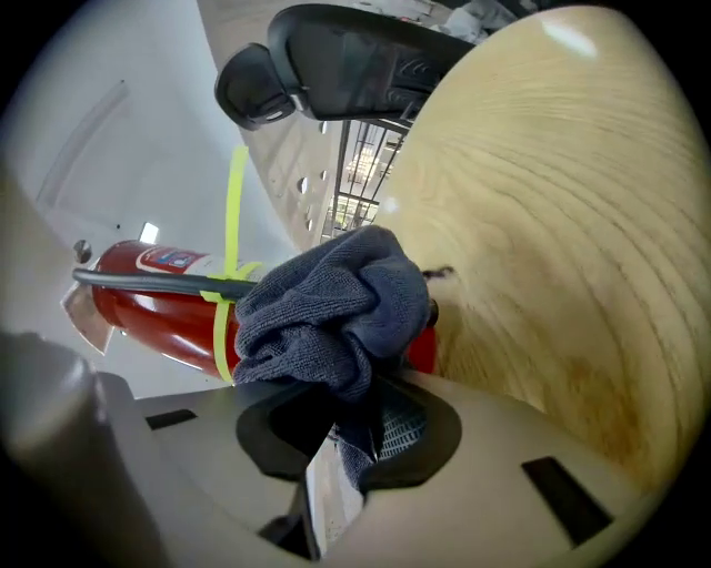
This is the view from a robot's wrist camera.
nearest to cam (the point at column 276, row 249|the point at column 270, row 232): The point at column 270, row 232.
lens-to-point at column 262, row 190 distance: 2.39m.
viewer distance to the point at column 213, row 191: 2.33m.
farther one between the point at column 213, row 193 and the point at column 244, row 220: The point at column 244, row 220.
the point at column 216, row 189 z-depth: 2.28m.
the point at column 276, row 249 to the point at column 244, row 220 dist: 1.69m.
Euclidean the point at column 213, row 191–the point at column 270, row 232: 1.79m.
estimated 3D distance, the point at column 262, row 190 to the point at column 213, row 193: 1.12m.
